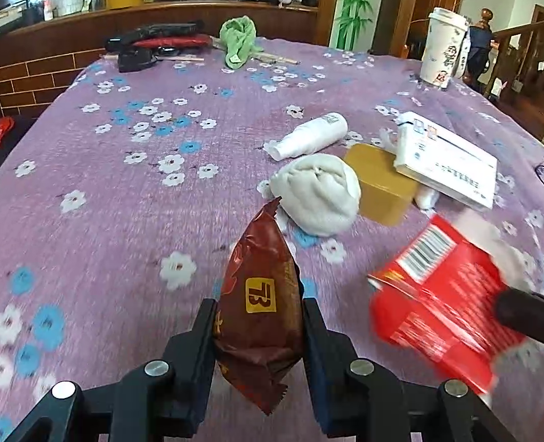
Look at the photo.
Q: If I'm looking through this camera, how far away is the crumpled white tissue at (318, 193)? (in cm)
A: 19.1 cm
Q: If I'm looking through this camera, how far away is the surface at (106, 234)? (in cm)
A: 19.9 cm
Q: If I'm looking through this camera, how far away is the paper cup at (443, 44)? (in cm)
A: 52.0 cm
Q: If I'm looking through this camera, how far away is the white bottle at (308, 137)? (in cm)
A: 28.3 cm
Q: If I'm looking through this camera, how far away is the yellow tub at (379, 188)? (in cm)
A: 22.5 cm
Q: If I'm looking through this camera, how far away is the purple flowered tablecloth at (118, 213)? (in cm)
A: 21.4 cm
